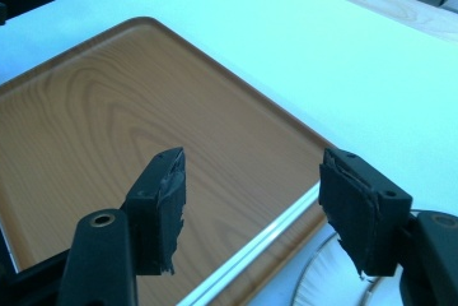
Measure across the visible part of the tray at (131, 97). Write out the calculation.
Actual size ~ 27.0 cm
Edges: (14, 255), (227, 71)
Apparent size = sqrt((227 - 14)**2 + (255 - 71)**2) = 281 px
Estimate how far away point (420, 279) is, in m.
0.063
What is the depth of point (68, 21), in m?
0.433
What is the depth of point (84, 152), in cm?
28.4
